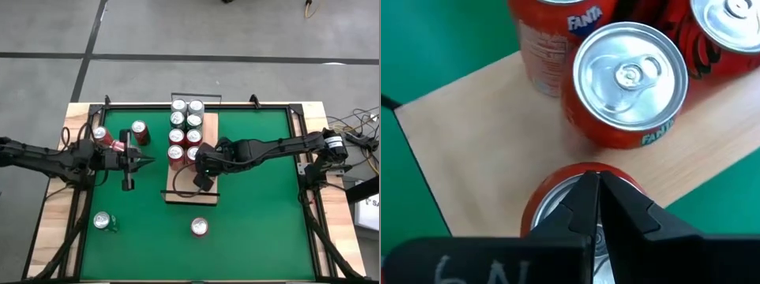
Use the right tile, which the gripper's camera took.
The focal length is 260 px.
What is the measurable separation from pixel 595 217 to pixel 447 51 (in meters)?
0.290

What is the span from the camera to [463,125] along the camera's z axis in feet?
0.768

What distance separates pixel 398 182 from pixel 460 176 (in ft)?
0.282

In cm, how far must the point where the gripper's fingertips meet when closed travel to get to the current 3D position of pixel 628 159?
13.4

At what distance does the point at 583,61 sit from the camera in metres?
0.119

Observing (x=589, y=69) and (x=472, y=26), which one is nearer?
(x=589, y=69)

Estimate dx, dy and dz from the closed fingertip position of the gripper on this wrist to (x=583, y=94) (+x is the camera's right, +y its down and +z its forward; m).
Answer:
(-0.008, -0.039, 0.008)

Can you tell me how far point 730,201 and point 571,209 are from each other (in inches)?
10.79

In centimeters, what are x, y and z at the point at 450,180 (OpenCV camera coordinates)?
(-10.4, 3.3, 22.6)

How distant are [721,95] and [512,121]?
0.206 metres

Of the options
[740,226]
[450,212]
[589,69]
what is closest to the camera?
[589,69]

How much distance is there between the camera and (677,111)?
11.5cm

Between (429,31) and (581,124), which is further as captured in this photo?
(429,31)

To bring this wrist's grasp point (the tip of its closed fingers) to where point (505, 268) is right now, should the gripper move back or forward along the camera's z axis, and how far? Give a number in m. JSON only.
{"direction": "back", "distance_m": 0.074}

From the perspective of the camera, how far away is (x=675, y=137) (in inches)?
9.53

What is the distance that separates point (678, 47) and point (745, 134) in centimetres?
16.3

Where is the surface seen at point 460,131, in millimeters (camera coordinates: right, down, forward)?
(-98, -10, 233)

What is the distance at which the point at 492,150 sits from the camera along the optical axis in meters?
0.231

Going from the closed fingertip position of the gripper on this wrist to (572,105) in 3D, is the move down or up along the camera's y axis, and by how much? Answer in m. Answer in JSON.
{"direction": "up", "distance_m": 0.035}

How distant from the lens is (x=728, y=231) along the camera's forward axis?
271mm

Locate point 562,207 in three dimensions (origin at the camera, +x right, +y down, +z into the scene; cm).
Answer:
(-0.2, 1.8, 7.2)

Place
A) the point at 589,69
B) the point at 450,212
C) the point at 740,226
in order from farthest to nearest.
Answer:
1. the point at 740,226
2. the point at 450,212
3. the point at 589,69

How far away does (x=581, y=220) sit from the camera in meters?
0.065

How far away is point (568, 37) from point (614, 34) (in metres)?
0.029

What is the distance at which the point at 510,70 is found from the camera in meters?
0.243

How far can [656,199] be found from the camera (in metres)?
0.232
